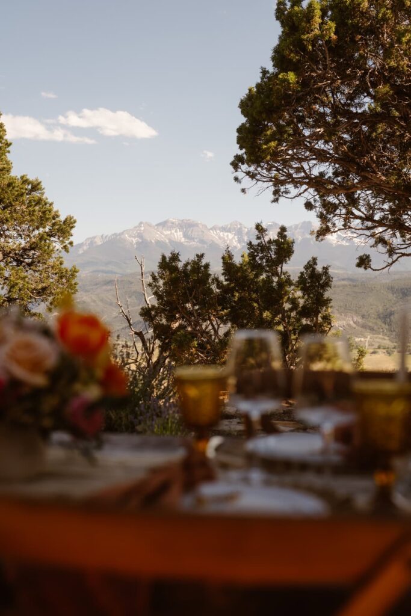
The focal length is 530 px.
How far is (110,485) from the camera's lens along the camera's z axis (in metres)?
1.01

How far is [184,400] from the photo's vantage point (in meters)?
1.28

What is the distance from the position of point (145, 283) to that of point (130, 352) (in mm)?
2680

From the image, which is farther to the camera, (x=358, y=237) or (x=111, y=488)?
(x=358, y=237)

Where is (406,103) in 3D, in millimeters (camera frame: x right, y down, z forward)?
(2689, -2733, 7090)

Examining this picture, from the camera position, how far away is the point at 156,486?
979mm

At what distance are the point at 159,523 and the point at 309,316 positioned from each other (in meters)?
8.22

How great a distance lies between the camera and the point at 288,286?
8.77 meters

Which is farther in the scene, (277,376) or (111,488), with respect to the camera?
(277,376)

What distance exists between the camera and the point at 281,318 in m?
8.76

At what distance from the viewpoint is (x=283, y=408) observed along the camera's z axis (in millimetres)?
5828

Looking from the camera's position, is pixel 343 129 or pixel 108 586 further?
pixel 343 129

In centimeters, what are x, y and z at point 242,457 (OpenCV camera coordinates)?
(9, 36, 128)

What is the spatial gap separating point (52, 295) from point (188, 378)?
628 inches

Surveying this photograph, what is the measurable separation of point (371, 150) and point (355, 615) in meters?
7.96

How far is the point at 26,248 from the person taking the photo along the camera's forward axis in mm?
16875

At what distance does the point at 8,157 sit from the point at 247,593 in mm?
17285

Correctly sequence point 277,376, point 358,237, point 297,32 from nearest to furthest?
point 277,376, point 297,32, point 358,237

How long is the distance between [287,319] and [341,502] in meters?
7.89

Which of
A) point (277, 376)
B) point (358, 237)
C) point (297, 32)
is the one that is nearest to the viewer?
point (277, 376)

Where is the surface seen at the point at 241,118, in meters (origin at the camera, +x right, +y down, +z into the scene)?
(0.55, -2.89, 8.06)

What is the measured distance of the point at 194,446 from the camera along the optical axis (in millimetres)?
1281

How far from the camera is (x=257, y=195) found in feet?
28.3
